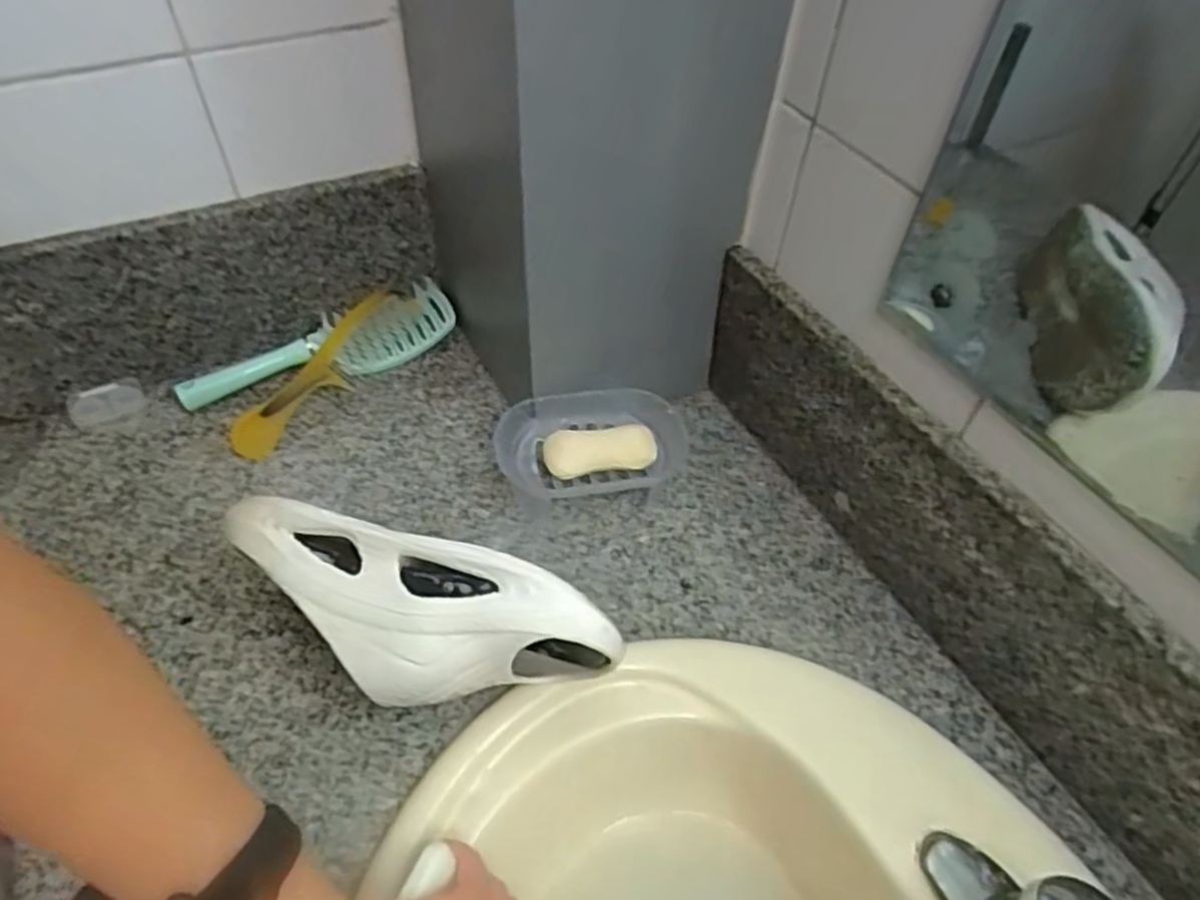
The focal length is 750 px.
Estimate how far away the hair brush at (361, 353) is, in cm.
70.2
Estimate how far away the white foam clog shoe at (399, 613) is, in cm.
47.9
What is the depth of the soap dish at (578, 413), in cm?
62.8
